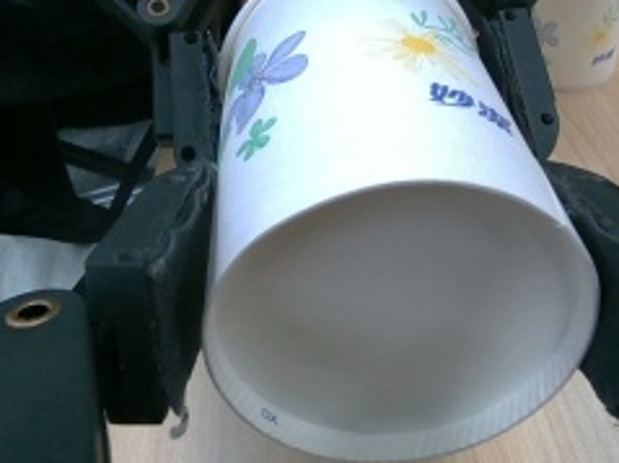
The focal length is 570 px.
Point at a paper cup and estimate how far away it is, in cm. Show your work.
Pixel: (400, 324)
Edge pixels: (218, 197), (564, 217)
Span in pixels = √((564 - 218)² + (217 - 197)²) = 347 px
True span ≈ 4.6 cm
Depth = focal length × true span / span in pixels = 570 × 4.6 / 347 = 7.6 cm
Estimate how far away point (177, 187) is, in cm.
8.5
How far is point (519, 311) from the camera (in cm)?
7.5
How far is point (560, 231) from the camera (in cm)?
6.9
